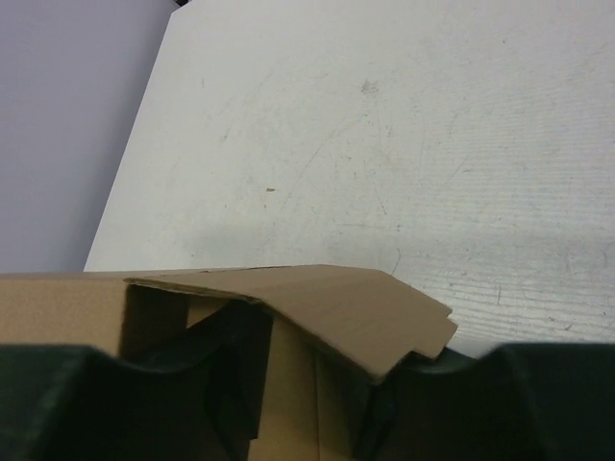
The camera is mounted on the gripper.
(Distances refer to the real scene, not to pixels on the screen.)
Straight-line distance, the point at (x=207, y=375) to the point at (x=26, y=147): 67.8 cm.
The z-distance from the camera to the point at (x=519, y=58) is 24.8 cm.
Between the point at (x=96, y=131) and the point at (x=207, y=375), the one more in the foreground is the point at (x=207, y=375).
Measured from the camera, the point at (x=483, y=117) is 25.1 cm away.
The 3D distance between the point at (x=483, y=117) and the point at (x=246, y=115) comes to 26.8 cm.
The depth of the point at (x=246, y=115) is 43.4 cm.
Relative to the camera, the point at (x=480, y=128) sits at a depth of 25.0 cm.
